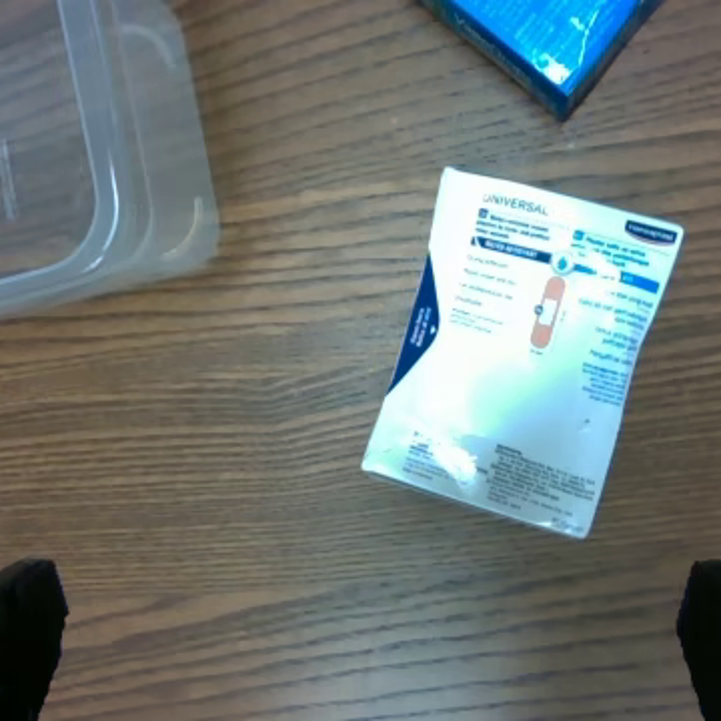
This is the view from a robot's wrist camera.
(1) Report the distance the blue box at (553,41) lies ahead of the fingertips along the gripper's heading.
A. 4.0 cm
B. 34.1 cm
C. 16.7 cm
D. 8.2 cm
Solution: C
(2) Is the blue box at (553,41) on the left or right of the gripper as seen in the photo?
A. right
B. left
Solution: A
